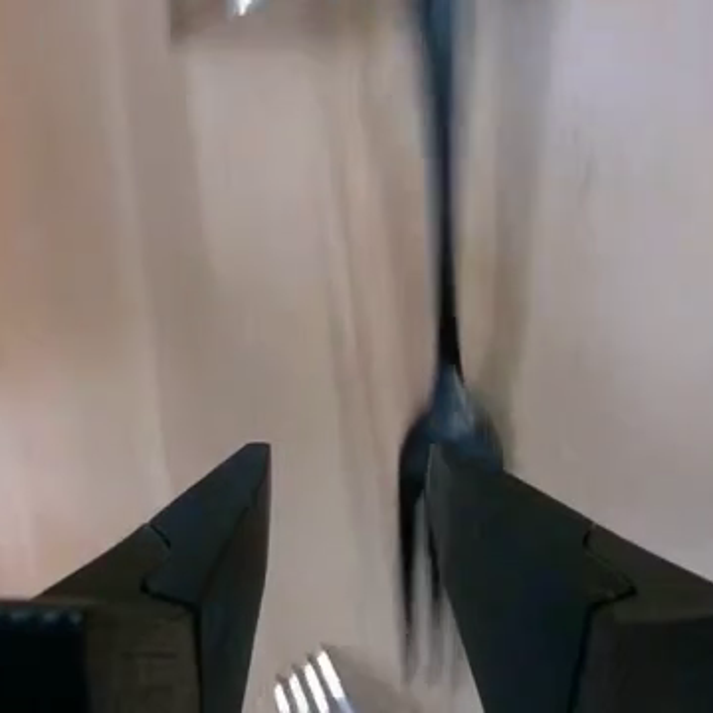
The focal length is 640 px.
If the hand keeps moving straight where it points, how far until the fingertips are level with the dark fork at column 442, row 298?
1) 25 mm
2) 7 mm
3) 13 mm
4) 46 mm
4

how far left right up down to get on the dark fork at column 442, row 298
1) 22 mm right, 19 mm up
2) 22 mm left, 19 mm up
1

